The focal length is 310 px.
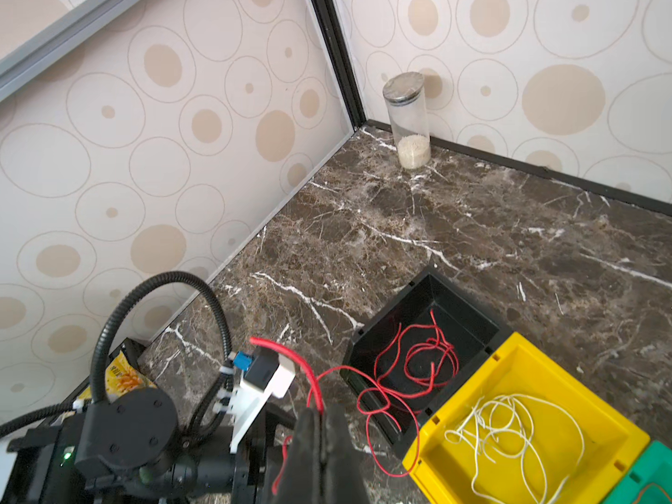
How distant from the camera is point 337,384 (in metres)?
0.453

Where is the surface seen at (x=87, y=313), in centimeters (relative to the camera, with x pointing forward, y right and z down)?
(56.7, -47.5, 11.0)

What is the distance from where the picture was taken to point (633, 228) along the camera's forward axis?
17.21 inches

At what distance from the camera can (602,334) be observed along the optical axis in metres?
0.385

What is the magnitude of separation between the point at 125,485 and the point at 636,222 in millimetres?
643

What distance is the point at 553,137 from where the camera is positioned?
513 millimetres

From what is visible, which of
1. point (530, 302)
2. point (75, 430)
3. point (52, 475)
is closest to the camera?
point (52, 475)

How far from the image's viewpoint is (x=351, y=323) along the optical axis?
1.626 ft

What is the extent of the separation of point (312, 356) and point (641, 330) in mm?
409

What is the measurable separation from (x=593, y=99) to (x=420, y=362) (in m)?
0.412

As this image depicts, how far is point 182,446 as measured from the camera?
288 millimetres

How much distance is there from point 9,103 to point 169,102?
8.01 inches

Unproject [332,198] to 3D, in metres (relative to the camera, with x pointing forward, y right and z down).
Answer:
(0.661, -0.010, -0.108)

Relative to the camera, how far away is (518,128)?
543mm

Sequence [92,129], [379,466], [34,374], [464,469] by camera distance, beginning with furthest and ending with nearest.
[34,374], [92,129], [379,466], [464,469]

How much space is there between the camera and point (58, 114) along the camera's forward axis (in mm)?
425

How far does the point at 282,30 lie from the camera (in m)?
0.596

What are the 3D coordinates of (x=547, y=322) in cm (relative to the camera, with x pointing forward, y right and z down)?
(40.9, 26.8, 8.3)

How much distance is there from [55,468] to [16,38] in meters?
0.465

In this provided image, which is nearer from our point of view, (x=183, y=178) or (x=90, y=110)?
(x=90, y=110)

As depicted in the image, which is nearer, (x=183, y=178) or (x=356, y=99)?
(x=183, y=178)

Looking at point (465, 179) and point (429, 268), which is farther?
point (465, 179)

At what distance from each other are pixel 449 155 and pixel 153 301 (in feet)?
2.216
